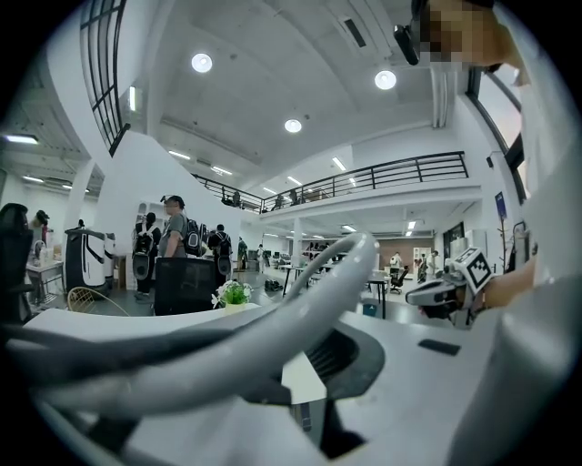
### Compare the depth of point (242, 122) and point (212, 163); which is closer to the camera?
Point (242, 122)

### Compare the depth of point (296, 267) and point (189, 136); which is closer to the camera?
Point (296, 267)

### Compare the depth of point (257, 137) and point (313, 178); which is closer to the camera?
Point (257, 137)

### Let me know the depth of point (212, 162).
625 cm

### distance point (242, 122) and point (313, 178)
422 cm

